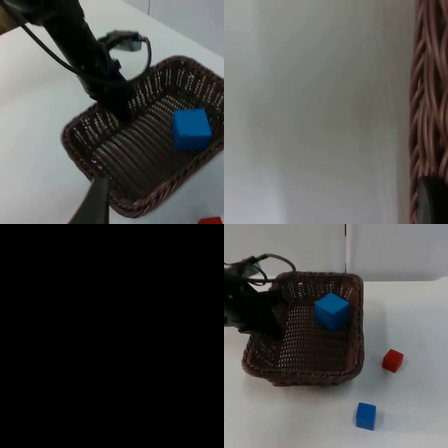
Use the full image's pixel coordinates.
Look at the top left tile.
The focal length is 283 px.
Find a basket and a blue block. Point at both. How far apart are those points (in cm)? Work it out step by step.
Basket: at (88, 161), depth: about 48.3 cm
Blue block: at (190, 129), depth: about 48.7 cm
Gap in the image plane: about 18.3 cm
Depth gap = 48.7 - 48.3 = 0.4 cm
Straight-line distance = sqrt(gap in the image plane^2 + depth gap^2) = sqrt(18.3^2 + 0.4^2) = 18.3 cm
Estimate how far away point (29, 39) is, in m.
0.780
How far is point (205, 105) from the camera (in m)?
0.564
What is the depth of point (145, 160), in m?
0.517
